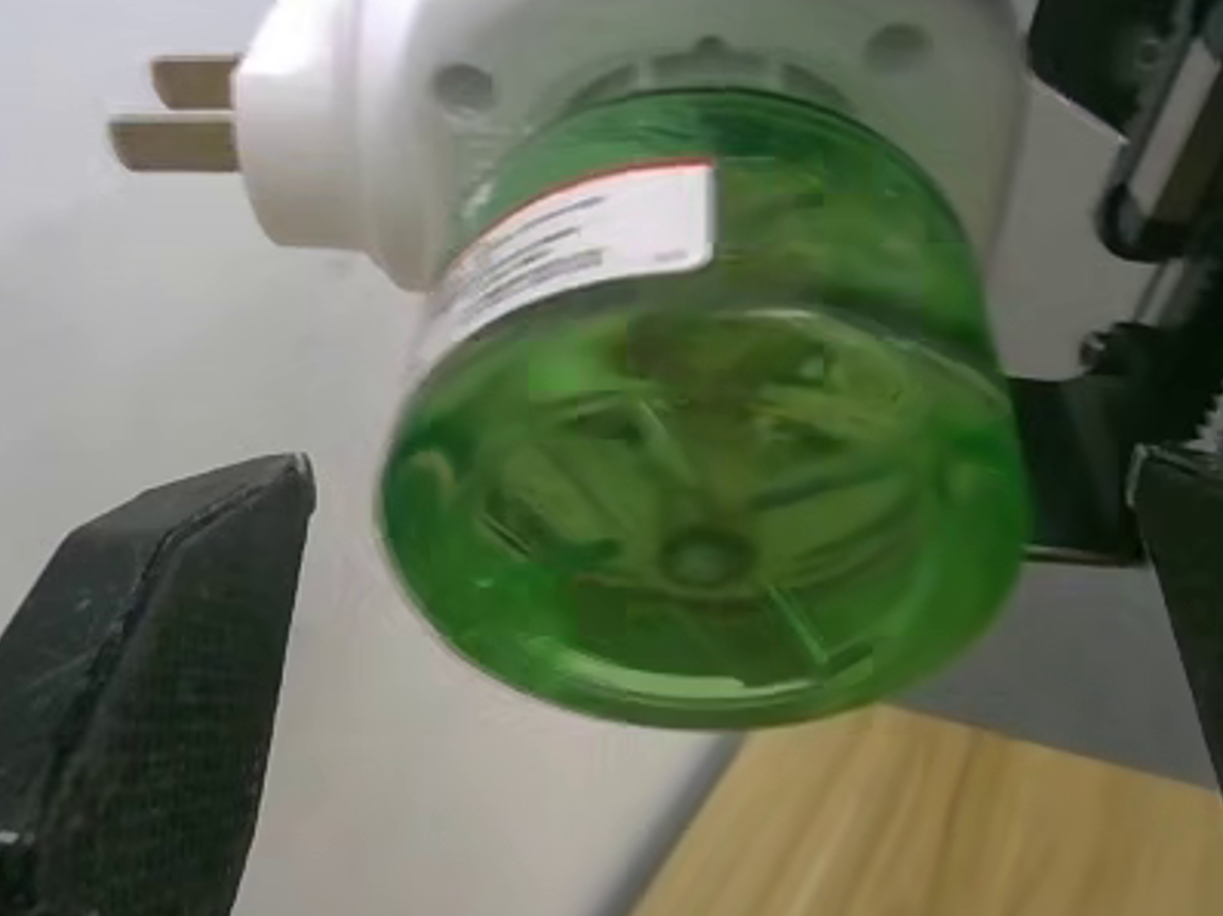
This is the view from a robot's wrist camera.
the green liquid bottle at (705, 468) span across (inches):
1.8
